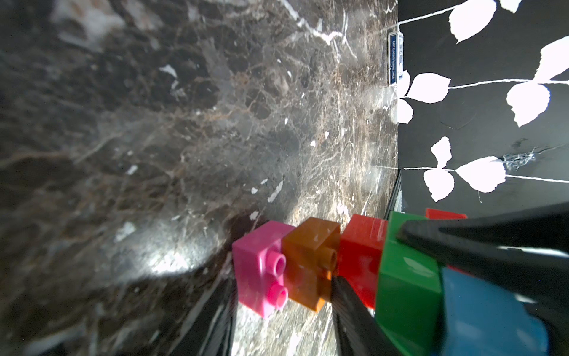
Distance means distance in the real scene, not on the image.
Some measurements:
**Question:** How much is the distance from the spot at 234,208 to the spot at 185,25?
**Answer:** 7.6 cm

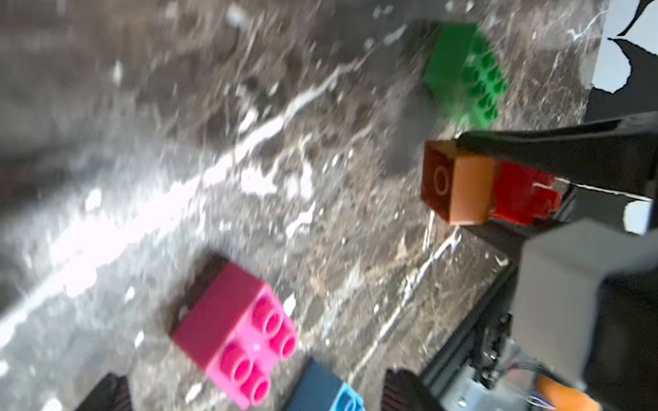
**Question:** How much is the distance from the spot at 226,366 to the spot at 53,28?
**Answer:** 10.3 cm

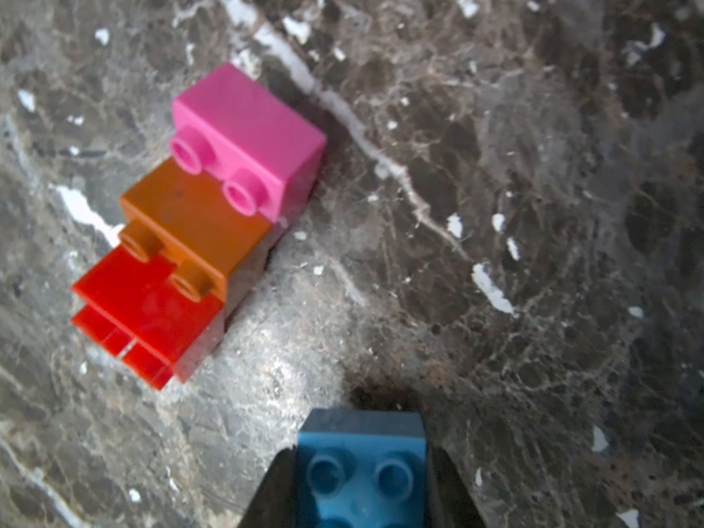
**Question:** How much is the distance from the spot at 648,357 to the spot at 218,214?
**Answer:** 13.5 cm

